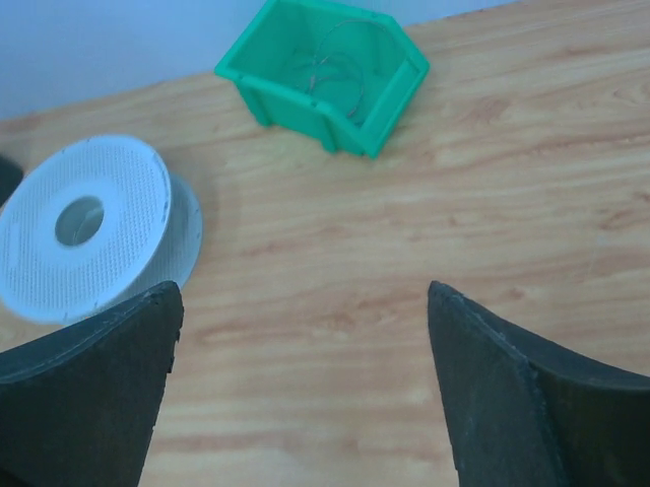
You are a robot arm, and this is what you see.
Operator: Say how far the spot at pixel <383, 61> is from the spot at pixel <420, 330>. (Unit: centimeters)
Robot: Just about 28.2 centimeters.
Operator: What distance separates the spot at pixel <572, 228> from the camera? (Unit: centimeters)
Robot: It's about 37.8 centimeters away.
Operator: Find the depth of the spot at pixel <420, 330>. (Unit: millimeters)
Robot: I'd estimate 371 millimeters.
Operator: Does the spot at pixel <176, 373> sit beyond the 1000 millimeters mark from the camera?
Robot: no
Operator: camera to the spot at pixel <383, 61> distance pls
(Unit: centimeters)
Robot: The depth is 46.0 centimeters.
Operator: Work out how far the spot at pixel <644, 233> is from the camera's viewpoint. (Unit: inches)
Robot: 14.3 inches.
